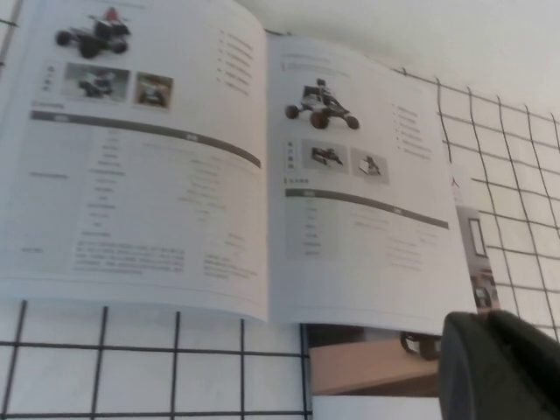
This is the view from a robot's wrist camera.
(1) Is the page at x=359, y=227 or is the spot at pixel x=521, y=330 the farther one from the camera?
Solution: page at x=359, y=227
(2) which is deeper the spot at pixel x=282, y=49 or the spot at pixel x=127, y=304
Solution: spot at pixel x=282, y=49
(3) please estimate depth for the spot at pixel x=486, y=23
I need it in centimeters. No need to be exact. Digits only.
Solution: 57
(4) How much farther from the viewer is the spot at pixel x=246, y=46 than the spot at pixel x=333, y=334? I need it in centimeters. No need to be exact. Digits only.
Solution: 8
